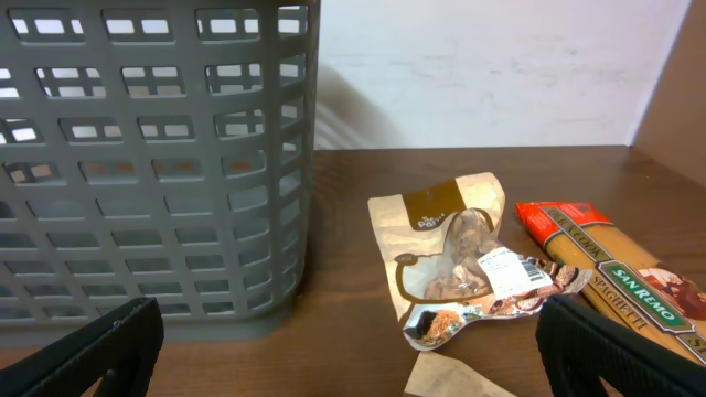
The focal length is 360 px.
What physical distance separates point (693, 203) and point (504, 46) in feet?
1.10

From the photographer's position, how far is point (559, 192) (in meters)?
0.50

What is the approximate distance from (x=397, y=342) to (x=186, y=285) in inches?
6.59

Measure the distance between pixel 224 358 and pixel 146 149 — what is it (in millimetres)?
180

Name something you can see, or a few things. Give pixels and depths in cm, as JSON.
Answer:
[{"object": "spaghetti pack", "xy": [618, 275], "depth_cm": 31.2}]

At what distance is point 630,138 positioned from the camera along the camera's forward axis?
0.64m

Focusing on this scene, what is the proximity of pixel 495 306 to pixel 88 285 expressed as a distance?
29.0 centimetres

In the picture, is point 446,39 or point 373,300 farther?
point 446,39

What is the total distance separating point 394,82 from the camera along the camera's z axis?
1.878 ft

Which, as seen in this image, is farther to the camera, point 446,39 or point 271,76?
point 446,39

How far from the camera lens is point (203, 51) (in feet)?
0.51

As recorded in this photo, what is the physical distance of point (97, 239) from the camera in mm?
206

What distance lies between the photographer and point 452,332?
10.70 inches

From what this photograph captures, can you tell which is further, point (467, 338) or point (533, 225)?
point (533, 225)

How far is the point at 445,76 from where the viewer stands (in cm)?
57.0

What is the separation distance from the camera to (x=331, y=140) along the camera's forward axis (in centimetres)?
62.0

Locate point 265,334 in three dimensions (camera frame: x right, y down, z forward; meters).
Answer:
(-0.069, 0.113, 0.294)

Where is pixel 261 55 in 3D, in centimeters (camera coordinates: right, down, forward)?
(-4.1, -6.6, 16.7)
